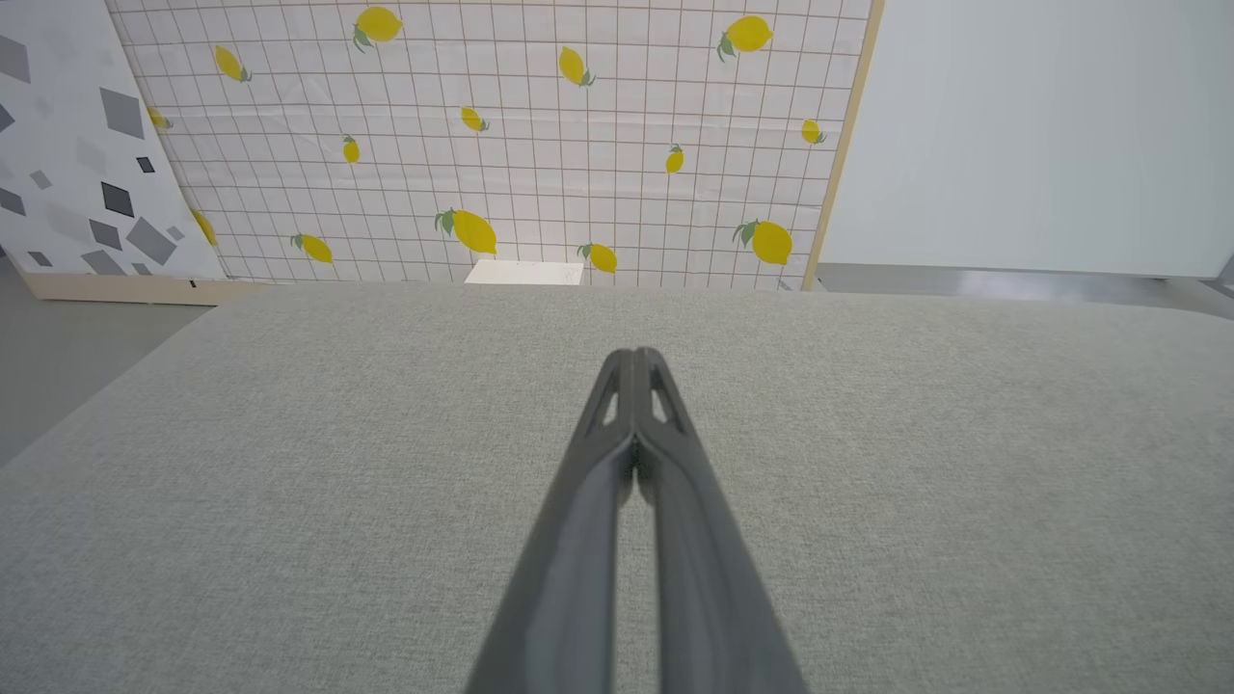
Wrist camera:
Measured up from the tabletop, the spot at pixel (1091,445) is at 0 cm.
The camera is 21 cm above the tabletop.
